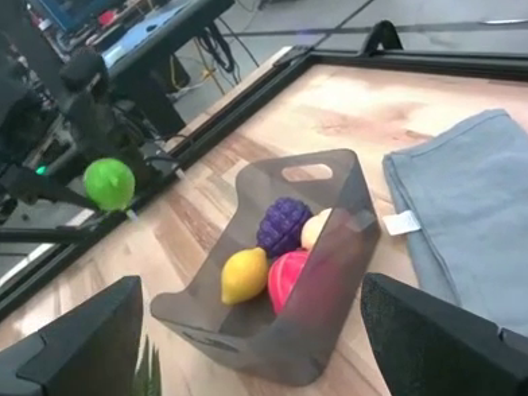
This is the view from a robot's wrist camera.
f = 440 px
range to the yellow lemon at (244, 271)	0.41 metres
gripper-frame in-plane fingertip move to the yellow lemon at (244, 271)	0.02 metres right; 0.14 metres down
